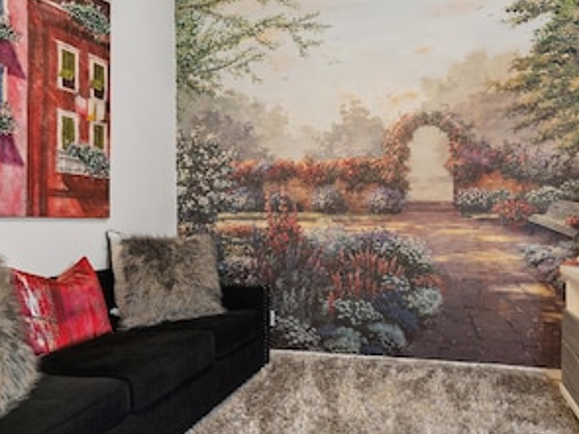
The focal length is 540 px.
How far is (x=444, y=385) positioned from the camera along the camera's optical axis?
2967 mm

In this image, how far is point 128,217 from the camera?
3472 millimetres

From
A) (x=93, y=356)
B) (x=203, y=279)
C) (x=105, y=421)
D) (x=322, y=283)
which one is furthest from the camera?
(x=322, y=283)

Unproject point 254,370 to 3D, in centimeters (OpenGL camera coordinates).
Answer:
(-19, -91, -324)

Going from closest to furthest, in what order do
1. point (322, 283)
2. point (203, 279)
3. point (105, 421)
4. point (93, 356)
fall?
point (105, 421) < point (93, 356) < point (203, 279) < point (322, 283)

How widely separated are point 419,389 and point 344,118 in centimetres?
183

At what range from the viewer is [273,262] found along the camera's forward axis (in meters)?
3.82

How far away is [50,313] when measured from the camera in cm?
246

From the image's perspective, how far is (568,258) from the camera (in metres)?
3.27

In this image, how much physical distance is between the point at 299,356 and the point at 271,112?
1.69 metres

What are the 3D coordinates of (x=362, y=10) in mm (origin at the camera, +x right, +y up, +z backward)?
(512, 1396, -3623)

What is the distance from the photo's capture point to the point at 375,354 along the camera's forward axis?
142 inches

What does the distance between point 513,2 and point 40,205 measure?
3.00 m

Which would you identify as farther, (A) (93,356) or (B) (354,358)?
(B) (354,358)

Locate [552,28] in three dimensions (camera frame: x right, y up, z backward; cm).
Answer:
(169, 120, -326)

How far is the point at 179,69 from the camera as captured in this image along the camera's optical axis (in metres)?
3.98

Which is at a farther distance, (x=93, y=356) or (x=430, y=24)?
(x=430, y=24)

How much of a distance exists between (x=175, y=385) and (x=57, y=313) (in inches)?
25.6

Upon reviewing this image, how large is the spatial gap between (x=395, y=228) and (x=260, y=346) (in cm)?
117

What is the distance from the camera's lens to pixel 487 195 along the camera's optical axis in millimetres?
3397

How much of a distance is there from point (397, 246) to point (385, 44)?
4.48 ft

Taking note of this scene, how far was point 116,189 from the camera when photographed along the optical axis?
11.0 ft
